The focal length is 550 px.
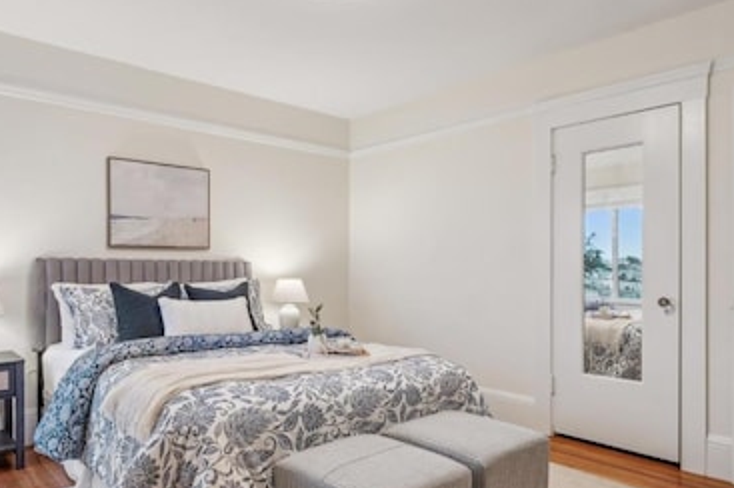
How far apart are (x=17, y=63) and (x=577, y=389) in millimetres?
4234

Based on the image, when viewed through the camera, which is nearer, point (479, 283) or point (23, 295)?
point (23, 295)

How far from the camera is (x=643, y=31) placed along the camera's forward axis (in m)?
3.64

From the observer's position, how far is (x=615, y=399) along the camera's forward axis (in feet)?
12.0

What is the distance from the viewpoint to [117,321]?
3.19 m

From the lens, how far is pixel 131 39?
3.47m

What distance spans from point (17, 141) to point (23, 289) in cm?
95

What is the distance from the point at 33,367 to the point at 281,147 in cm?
266

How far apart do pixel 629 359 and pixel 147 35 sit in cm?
365

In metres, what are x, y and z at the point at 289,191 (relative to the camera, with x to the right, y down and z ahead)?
(-0.72, -0.47, 4.93)

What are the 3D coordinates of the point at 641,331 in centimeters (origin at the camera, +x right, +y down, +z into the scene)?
(166, 55, 359)

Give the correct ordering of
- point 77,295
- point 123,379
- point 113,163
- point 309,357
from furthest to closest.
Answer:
point 113,163
point 77,295
point 309,357
point 123,379

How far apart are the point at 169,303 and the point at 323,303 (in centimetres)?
202

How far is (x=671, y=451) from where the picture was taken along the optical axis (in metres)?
3.41

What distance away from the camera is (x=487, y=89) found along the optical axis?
14.4ft

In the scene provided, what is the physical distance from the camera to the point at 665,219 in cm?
352

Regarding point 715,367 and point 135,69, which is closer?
point 715,367

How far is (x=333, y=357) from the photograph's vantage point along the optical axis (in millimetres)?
2733

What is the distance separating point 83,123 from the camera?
369 centimetres

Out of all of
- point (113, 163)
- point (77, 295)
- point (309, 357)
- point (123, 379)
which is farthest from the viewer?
point (113, 163)

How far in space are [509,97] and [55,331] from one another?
11.7 feet

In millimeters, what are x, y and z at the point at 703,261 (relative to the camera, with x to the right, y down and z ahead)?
(1871, 108, 3353)

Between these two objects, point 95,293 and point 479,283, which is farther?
point 479,283
